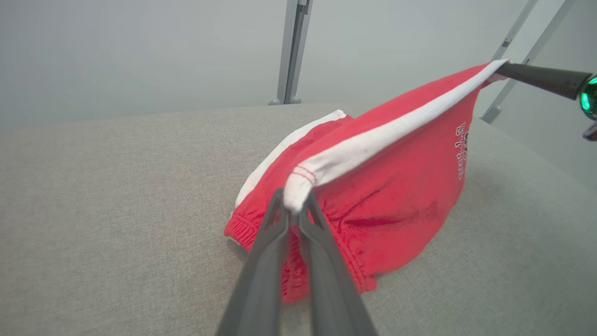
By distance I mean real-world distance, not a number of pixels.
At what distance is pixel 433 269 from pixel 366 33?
2.367ft

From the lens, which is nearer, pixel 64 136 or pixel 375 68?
pixel 64 136

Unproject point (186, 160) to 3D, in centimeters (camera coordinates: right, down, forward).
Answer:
(-13.1, -2.1, 26.6)

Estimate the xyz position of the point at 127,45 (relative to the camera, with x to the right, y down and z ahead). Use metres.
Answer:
(-0.364, -0.283, 0.470)

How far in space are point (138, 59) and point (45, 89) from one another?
7.79 inches

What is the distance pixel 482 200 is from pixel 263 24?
59.1 cm

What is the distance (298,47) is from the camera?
65.0 centimetres

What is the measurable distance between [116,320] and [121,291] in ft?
0.06

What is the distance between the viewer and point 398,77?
0.87 m

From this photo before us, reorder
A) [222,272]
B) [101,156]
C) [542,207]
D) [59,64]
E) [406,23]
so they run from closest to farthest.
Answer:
[222,272] → [101,156] → [542,207] → [59,64] → [406,23]

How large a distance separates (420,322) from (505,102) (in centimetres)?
126.4

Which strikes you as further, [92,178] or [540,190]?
[540,190]

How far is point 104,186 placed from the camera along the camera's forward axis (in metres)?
0.22

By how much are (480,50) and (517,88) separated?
235mm

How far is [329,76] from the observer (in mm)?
753

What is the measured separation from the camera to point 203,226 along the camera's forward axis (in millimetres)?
206

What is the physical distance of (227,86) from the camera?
62.5 cm

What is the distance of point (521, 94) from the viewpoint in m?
0.95

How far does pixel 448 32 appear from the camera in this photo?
81.8cm

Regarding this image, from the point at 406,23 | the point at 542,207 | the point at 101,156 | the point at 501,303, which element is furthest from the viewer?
the point at 406,23

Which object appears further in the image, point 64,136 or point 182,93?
point 182,93

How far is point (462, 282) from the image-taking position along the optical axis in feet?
0.71

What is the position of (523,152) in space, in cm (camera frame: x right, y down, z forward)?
(46.0, -5.3, 45.3)
